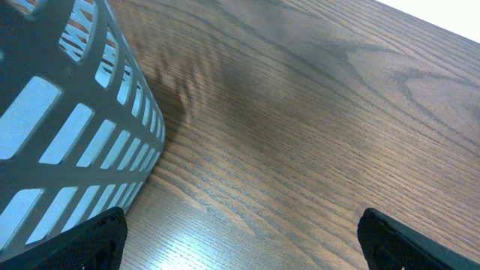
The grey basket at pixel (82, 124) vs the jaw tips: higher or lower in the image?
Higher.
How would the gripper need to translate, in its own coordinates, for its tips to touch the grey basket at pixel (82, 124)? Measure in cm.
6.4cm to the left, then 3.3cm up, then 1.9cm forward.
